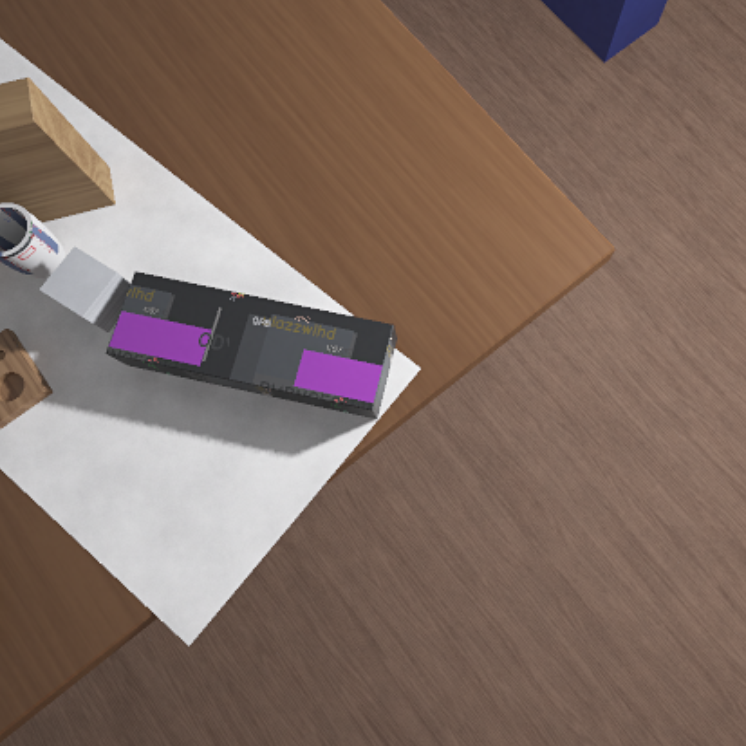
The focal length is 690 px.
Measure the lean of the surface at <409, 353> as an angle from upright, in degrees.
89 degrees.

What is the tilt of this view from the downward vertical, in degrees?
15 degrees.

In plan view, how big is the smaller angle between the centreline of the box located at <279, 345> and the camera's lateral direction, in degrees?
14 degrees.

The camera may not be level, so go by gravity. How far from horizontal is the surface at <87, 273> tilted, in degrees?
0 degrees.

